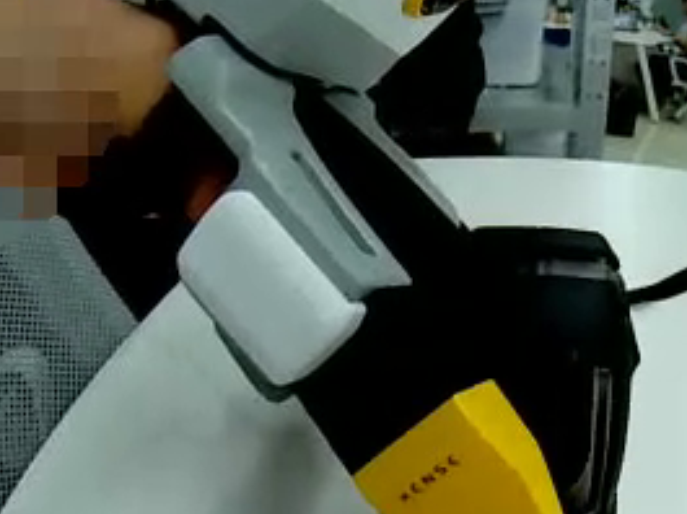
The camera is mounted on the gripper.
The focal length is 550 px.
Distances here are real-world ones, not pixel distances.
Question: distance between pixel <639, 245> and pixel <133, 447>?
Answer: approx. 307 mm

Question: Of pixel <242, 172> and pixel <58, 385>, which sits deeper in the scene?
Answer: pixel <58, 385>

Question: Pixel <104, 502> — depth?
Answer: approx. 198 mm

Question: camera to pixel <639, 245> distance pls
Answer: approx. 312 mm

